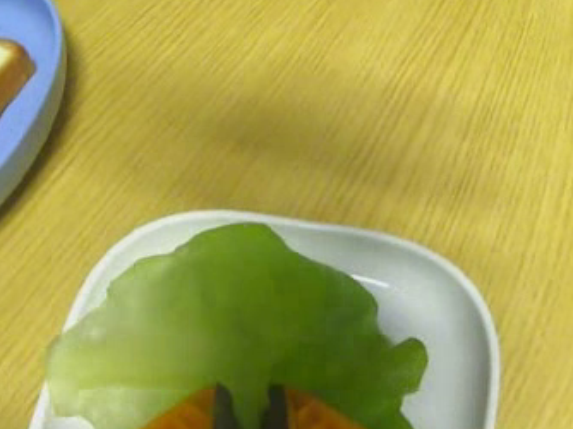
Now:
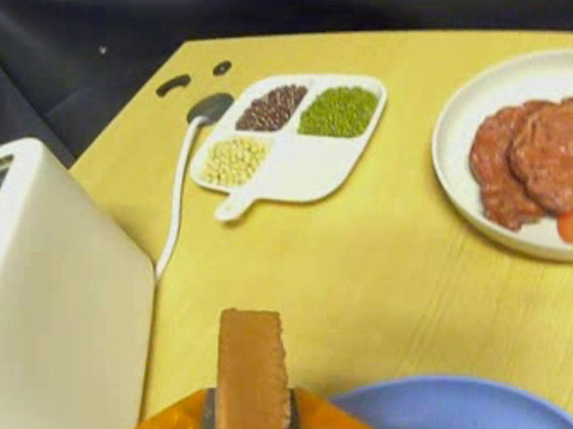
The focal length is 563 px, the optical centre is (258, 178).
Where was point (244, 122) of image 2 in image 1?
out of view
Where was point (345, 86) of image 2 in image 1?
out of view
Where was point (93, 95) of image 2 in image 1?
out of view
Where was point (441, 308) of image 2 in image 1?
out of view
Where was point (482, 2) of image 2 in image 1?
out of view
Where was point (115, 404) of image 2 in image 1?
out of view
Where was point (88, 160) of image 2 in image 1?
out of view
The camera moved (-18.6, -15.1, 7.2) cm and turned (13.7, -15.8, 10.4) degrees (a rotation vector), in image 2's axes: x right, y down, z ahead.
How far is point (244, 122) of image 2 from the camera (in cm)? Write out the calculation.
In image 1: out of view, so can't triangulate
Depth by eye ≈ 52.7 cm
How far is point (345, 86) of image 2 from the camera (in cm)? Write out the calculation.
In image 1: out of view, so can't triangulate
Depth by eye ≈ 51.2 cm
